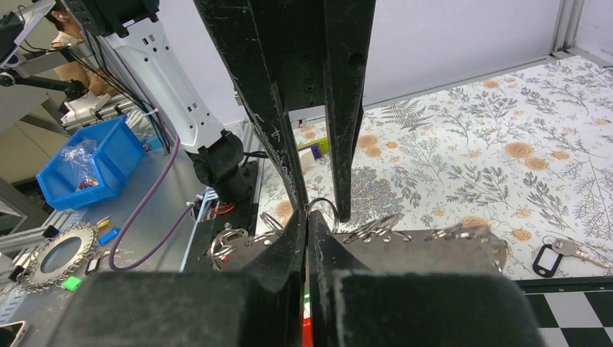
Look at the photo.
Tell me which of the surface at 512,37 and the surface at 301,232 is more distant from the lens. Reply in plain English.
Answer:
the surface at 512,37
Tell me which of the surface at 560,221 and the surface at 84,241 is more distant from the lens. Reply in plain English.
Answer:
the surface at 84,241
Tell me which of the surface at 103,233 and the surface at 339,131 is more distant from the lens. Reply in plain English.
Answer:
the surface at 103,233
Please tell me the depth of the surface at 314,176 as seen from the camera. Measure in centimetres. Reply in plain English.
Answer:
Approximately 60.9 centimetres.
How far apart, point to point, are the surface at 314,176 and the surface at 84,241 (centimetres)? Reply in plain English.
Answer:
Somewhere around 50.3 centimetres.
